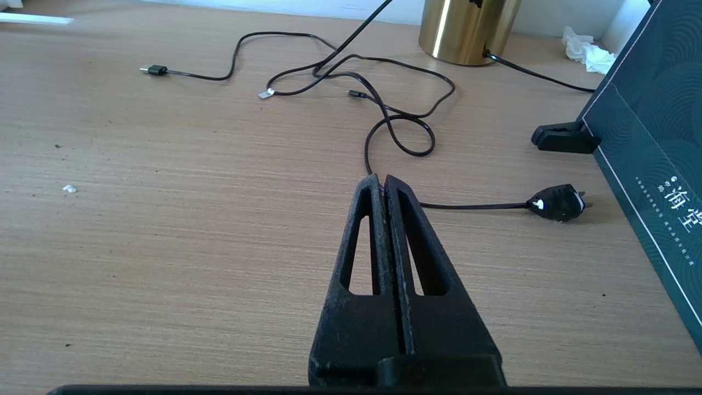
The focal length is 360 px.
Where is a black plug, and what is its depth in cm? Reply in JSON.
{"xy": [556, 203], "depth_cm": 32.3}
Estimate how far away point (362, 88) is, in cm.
44.3
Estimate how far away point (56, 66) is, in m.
0.431
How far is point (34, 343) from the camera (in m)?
0.229
